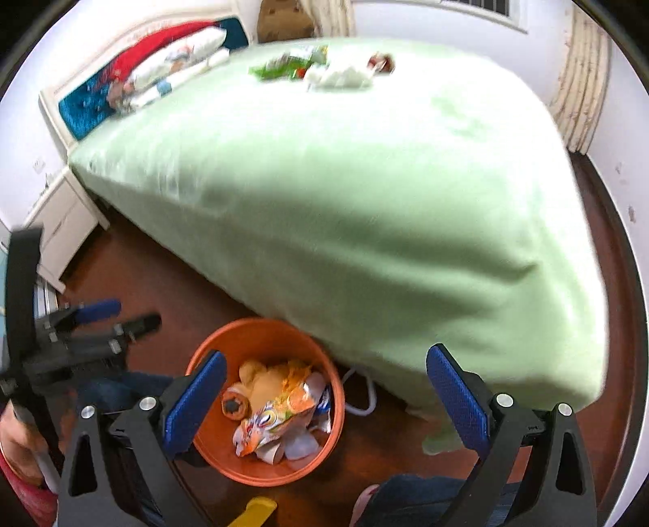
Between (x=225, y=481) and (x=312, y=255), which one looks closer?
(x=312, y=255)

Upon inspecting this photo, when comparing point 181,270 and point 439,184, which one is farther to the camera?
point 181,270

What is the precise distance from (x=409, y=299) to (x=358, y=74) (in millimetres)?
237

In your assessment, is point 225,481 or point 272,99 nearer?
point 272,99

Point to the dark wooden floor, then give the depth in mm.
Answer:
[134,276], 815 mm

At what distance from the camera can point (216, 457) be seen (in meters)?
0.258

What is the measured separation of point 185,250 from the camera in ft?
1.230

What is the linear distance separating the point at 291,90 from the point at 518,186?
10.96 inches

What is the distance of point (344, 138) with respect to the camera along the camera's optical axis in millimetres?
151

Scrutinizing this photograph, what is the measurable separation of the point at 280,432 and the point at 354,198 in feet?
1.077

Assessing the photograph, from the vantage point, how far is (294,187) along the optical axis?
0.149m

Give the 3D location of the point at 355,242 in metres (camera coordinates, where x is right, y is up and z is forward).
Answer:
(0.017, 0.024, 0.149)

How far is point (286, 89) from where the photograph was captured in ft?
0.835

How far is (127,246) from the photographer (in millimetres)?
925

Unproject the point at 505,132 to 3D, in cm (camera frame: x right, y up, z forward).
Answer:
(17.8, 14.9, 16.7)

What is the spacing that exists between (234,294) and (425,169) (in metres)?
0.345

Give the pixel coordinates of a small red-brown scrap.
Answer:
(381, 61)

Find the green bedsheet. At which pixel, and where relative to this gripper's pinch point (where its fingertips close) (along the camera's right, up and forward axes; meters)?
[365,227], offset (0.021, 0.067, 0.011)

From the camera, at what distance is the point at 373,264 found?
0.150m

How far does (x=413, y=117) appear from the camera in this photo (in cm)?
16.5

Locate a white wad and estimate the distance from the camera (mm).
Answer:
(341, 77), 204 mm

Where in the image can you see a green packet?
(284, 65)
